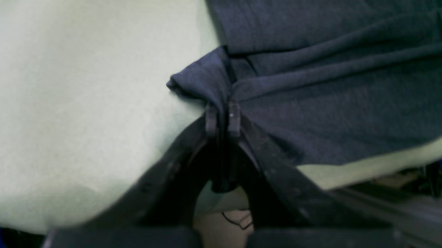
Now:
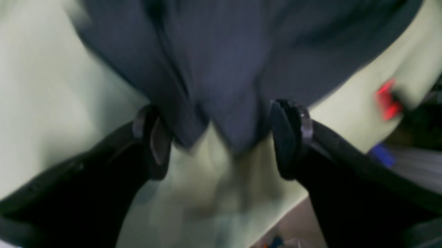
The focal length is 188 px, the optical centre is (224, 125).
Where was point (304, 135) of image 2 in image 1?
on the gripper
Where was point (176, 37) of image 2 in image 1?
out of view
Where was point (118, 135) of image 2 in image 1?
on the gripper
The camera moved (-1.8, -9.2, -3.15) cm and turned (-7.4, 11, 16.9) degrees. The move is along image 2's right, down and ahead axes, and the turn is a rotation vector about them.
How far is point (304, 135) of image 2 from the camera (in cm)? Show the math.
Match in image 1: it moves with the camera, so can't triangulate
Depth ≈ 7.2 cm
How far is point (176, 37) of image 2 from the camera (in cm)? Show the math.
Match in image 1: out of view, so can't triangulate
Depth ≈ 11.8 cm
